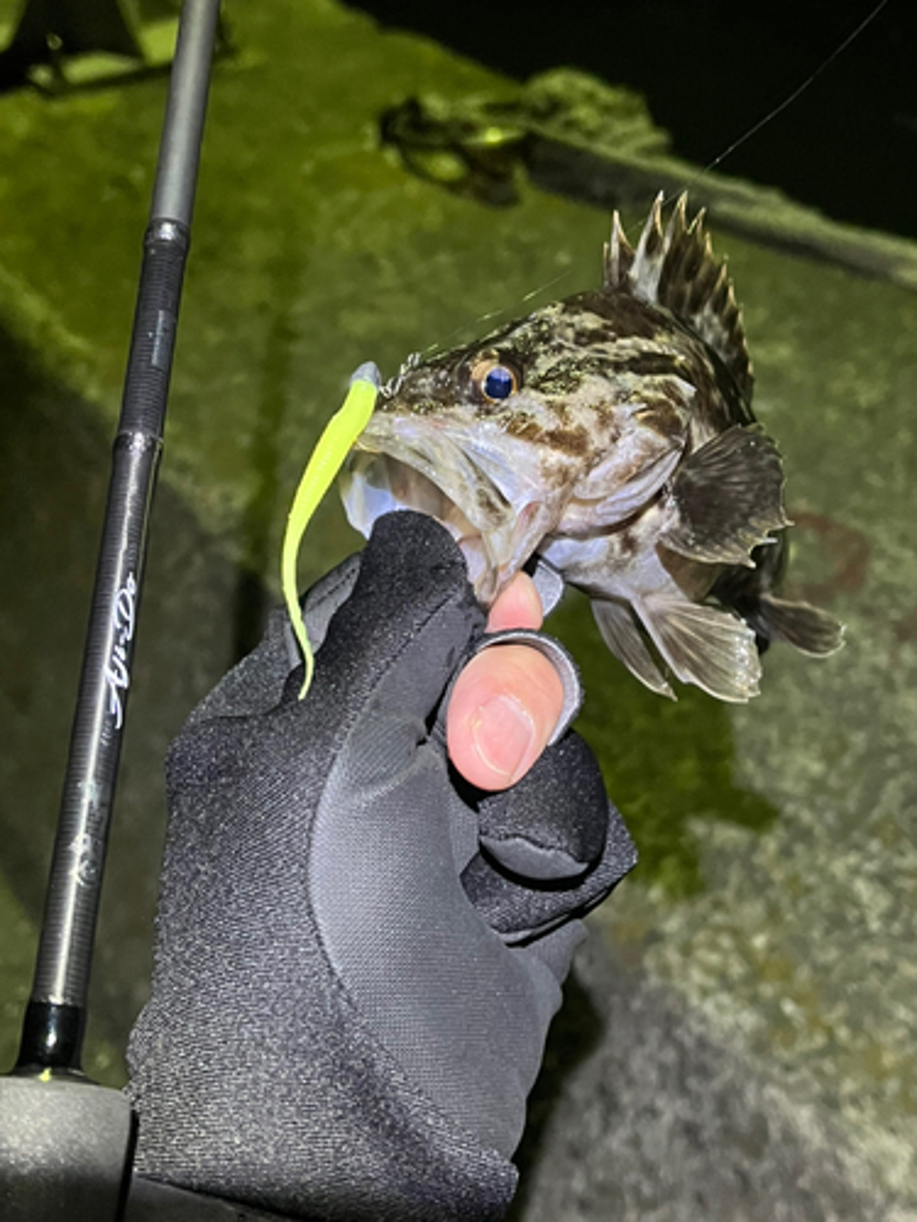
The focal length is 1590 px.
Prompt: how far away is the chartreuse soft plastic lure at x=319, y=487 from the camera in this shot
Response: 23.4 centimeters.

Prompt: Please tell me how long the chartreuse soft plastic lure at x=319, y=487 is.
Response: 5.2 centimeters.

